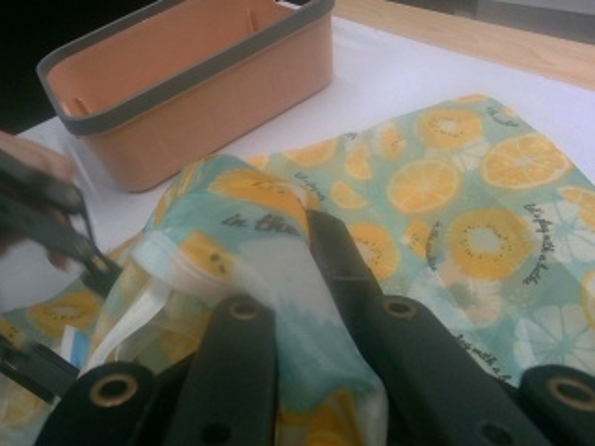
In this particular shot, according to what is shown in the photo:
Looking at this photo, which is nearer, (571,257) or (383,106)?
(571,257)

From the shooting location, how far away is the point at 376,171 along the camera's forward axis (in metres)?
0.305

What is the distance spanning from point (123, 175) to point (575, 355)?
32.7cm

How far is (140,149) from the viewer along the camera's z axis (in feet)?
1.052

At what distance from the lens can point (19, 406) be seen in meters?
0.230

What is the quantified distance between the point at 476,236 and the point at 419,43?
27.3cm

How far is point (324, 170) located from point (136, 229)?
16.3 centimetres

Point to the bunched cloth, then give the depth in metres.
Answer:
(259, 251), 0.085 metres

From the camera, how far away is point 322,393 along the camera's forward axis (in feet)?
0.212

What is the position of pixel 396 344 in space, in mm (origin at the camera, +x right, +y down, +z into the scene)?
(15, 19, 65)

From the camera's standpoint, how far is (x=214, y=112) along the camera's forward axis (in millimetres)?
343

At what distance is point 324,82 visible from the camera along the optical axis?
402 millimetres

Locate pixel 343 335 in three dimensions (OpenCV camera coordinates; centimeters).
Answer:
(0.8, 2.0, 7.2)

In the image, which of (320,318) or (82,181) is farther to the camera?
(82,181)

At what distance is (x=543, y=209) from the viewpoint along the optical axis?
0.236 metres

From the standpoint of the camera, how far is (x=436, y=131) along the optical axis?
30.9 centimetres

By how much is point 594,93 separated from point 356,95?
0.186 metres
